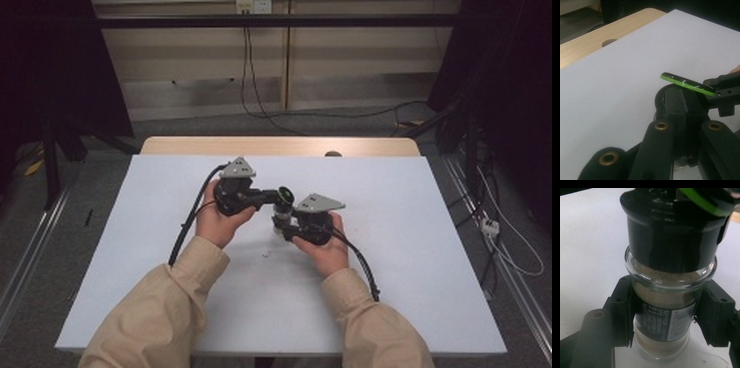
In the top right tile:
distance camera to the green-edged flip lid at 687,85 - 11.2 centimeters.
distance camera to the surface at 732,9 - 47.9 centimeters.
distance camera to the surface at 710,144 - 6.1 centimeters.
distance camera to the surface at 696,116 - 7.7 centimeters.
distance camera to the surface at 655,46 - 35.8 centimeters.
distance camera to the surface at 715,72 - 30.7 centimeters.
